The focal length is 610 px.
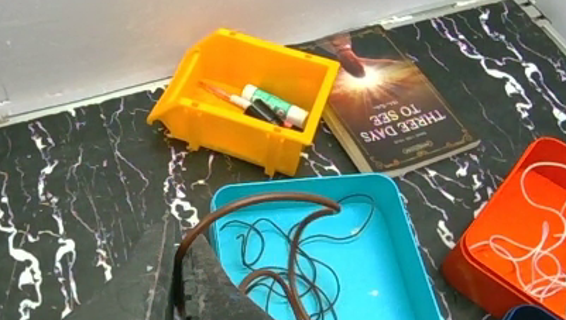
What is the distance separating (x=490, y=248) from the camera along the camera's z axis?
64.9 cm

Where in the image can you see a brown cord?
(264,196)

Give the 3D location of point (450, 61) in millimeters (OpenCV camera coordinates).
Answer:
(207, -124, 812)

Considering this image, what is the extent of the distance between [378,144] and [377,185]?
82mm

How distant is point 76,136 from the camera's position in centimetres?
67.2

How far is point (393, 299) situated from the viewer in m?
0.61

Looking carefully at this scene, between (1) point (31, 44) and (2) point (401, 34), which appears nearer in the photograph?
(1) point (31, 44)

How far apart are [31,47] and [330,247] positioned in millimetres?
385

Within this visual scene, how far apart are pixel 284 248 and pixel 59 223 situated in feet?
0.76

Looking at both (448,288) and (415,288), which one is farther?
(448,288)

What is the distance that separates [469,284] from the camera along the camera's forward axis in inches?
23.88

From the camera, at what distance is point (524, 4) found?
0.91m

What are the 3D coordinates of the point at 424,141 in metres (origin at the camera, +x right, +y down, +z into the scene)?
(0.154, -0.020, 0.717)

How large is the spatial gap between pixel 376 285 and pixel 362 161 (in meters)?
0.14

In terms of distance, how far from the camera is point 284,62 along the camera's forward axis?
2.250ft

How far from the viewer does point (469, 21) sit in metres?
0.86

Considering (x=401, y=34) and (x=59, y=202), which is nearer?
(x=59, y=202)

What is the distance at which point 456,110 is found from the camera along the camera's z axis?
76.2 cm
